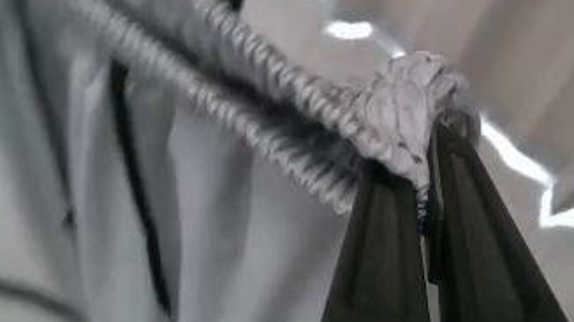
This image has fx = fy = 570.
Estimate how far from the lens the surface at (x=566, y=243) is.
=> 130.4 cm
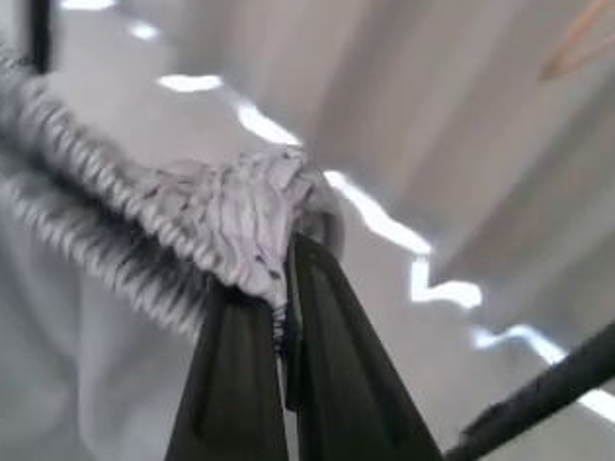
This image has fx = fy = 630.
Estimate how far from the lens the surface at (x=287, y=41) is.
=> 141.8 cm
